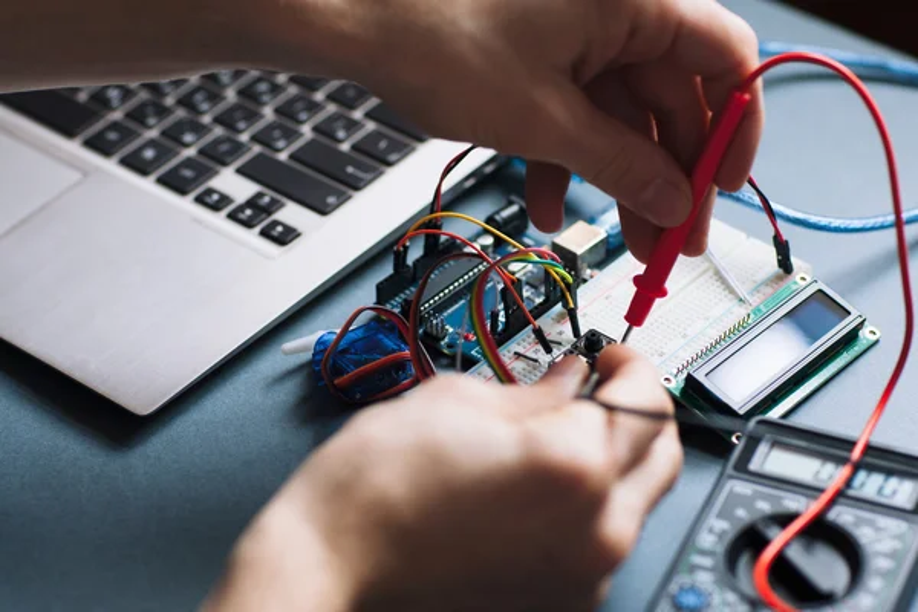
Which is nearer to us in this shot, point (439,482) or the red test probe at pixel (680,233)?
1. the red test probe at pixel (680,233)
2. point (439,482)
Answer: 2. point (439,482)
How far off is the small electronic component at pixel (776,352) from the laptop key at pixel (294,184)?
1. 193 mm
2. 315 mm
Answer: 1. 193 mm
From this vantage point, how far off is the small electronic component at pixel (776,352)?
1. 567 mm
2. 366 mm
3. 236 mm
4. 878 mm
Answer: 1. 567 mm
Estimate how far from the lens the laptop key at pixel (294,184) is.
1. 360 mm
2. 648 mm
Answer: 2. 648 mm
What's the camera's distance to the blue electronic component at pixel (364,355)?
1. 349 mm
2. 579 mm
3. 959 mm
4. 211 mm
Answer: 2. 579 mm
Say the depth of point (375,392).
1. 1239 mm
2. 2659 mm
3. 577 mm
4. 5707 mm
Answer: 3. 577 mm
